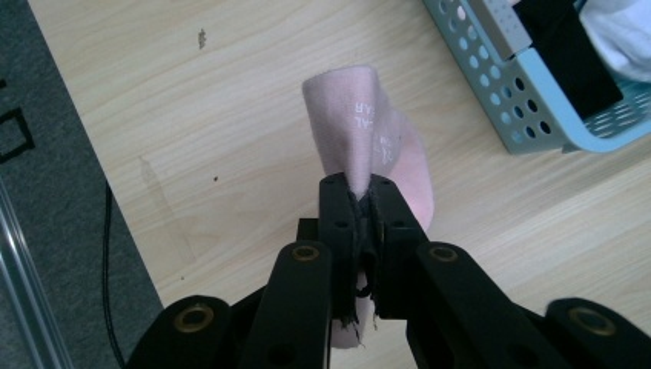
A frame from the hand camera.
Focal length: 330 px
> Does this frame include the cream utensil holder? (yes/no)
no
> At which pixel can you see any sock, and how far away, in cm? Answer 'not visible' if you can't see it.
column 366, row 128, 11 cm
